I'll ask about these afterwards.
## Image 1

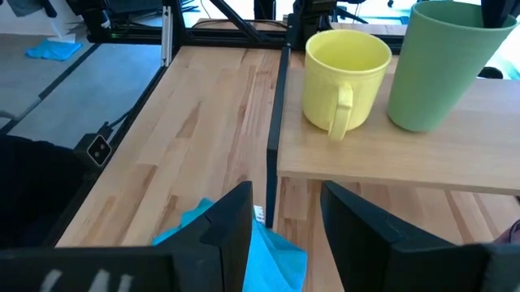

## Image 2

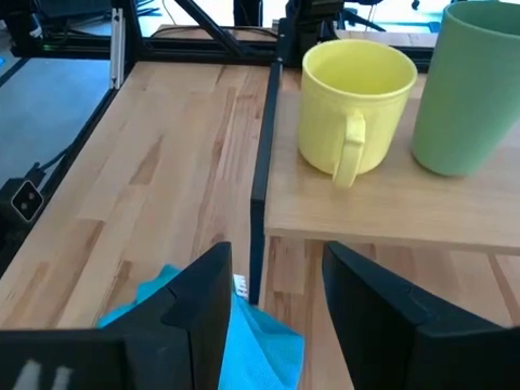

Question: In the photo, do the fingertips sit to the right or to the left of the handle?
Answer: left

